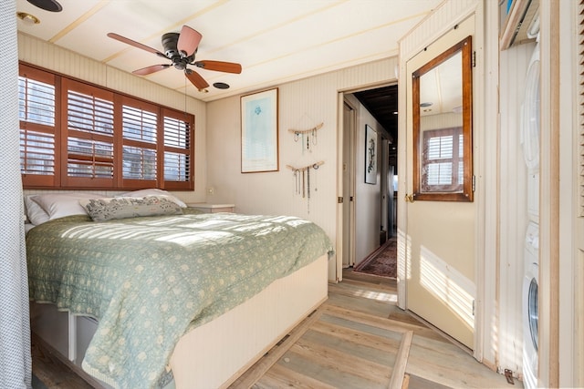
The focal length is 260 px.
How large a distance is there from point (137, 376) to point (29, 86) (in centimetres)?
293

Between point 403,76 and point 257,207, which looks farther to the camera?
point 257,207

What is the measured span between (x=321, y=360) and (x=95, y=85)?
3.58m

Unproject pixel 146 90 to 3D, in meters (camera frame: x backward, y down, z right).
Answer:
(-3.49, -1.40, -1.95)

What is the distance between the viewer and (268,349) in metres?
1.78

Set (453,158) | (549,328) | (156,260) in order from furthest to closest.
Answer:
(453,158) → (156,260) → (549,328)

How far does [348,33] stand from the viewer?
2.45m

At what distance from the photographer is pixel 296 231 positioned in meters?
2.13

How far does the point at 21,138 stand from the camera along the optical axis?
2.40 m

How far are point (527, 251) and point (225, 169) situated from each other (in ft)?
11.9

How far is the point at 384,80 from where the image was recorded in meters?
2.93

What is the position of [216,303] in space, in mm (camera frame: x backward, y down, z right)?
(-1271, 535, -368)

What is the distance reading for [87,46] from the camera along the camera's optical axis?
2664 mm

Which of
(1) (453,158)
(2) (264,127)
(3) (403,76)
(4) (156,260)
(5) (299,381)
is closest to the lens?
(4) (156,260)

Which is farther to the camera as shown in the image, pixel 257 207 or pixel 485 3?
pixel 257 207

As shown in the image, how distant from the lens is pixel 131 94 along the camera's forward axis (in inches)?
131

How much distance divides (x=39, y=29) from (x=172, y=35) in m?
1.25

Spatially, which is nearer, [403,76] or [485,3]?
[485,3]

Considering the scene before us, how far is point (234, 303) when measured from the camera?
1.36m

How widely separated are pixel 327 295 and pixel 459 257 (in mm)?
1337

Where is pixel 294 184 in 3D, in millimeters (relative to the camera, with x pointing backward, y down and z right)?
(-3477, -134, 31)

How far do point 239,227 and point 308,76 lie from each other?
237 cm

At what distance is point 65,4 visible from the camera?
2.04 metres
